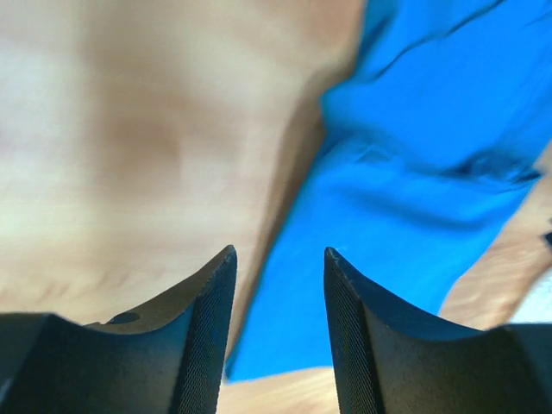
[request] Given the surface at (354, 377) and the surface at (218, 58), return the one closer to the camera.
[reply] Pretty sure it's the surface at (354, 377).
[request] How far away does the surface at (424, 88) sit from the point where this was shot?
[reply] Roughly 20.1 cm.
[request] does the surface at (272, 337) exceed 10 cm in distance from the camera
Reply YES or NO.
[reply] YES.
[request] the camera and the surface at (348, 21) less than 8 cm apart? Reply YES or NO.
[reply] NO.
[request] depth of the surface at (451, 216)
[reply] I'd say 26.5 cm.
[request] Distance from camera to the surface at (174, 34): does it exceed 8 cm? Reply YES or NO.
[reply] YES.
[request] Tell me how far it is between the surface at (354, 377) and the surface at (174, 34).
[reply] Just about 14.3 cm.
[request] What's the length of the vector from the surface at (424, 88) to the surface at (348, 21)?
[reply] About 6.6 cm.
